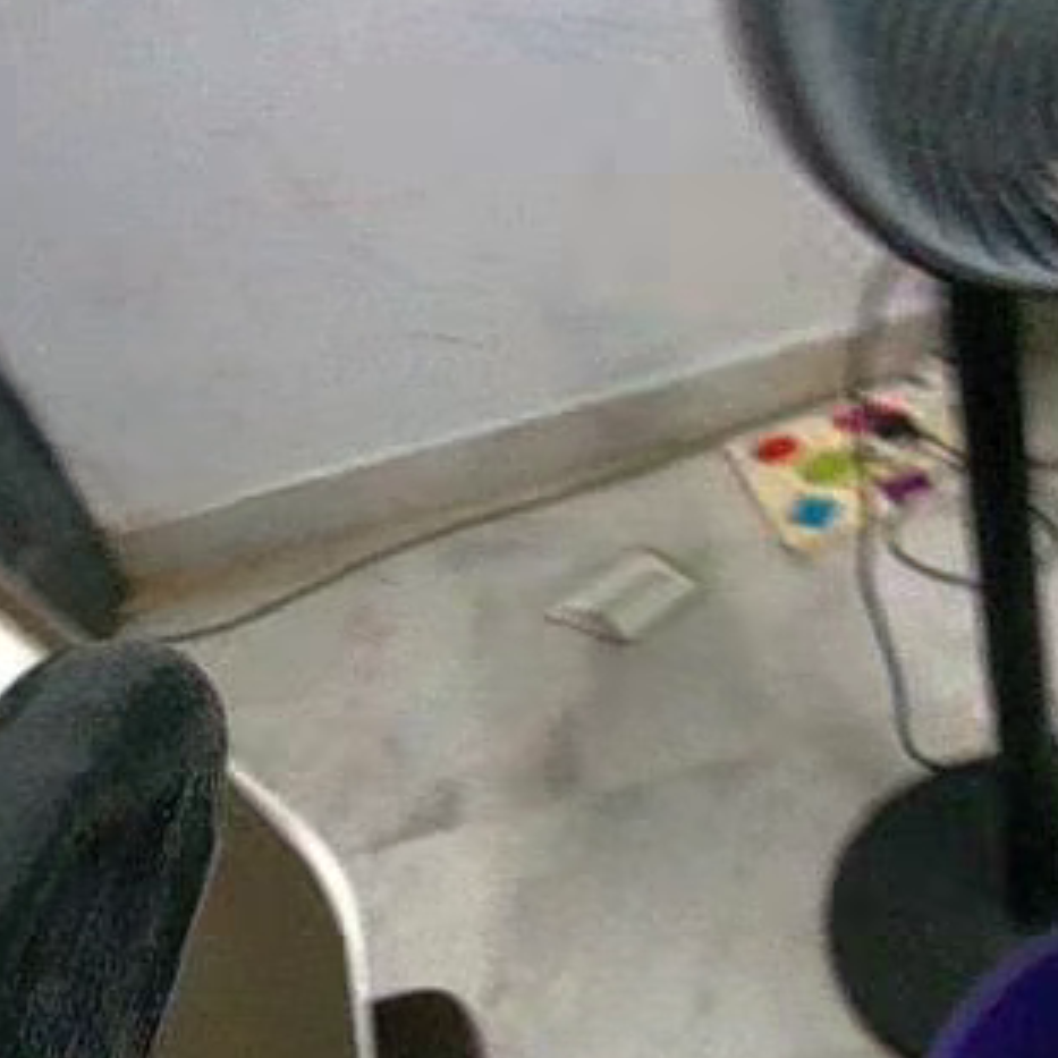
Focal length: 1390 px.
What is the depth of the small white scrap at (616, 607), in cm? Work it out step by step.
Real size ~ 10.8 cm
Opposite edges: (584, 631), (675, 565)
Size in pixels = sqrt((675 - 584)**2 + (631 - 565)**2) = 112 px
Depth = focal length * real size / size in pixels = 1390 * 10.8 / 112 = 134.0 cm
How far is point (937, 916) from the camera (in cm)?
95.1
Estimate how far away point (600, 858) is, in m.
1.086
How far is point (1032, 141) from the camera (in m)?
0.501
